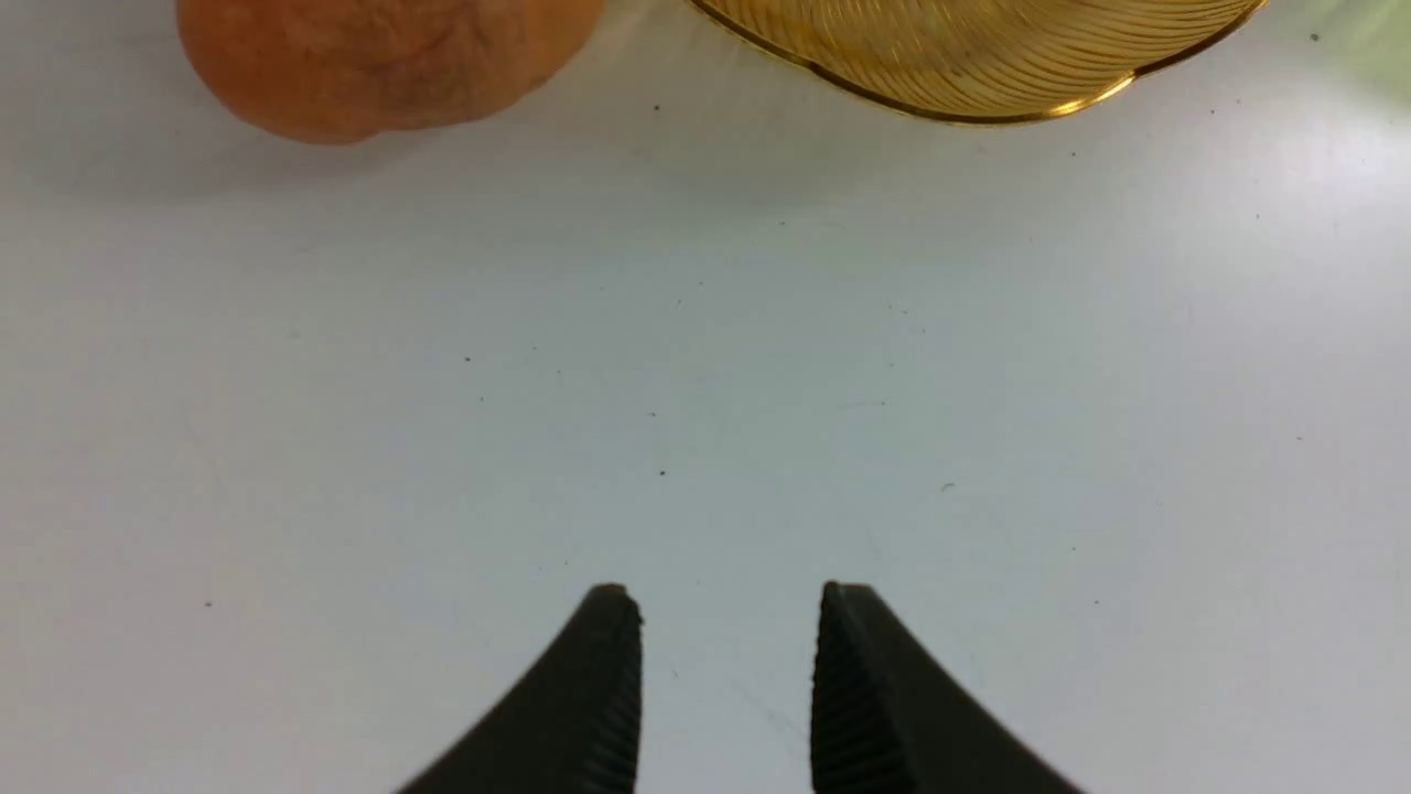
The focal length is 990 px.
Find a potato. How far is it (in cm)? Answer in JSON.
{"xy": [385, 55], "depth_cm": 21.0}
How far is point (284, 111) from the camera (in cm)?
21.8
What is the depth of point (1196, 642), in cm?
32.1
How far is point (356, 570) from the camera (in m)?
0.25
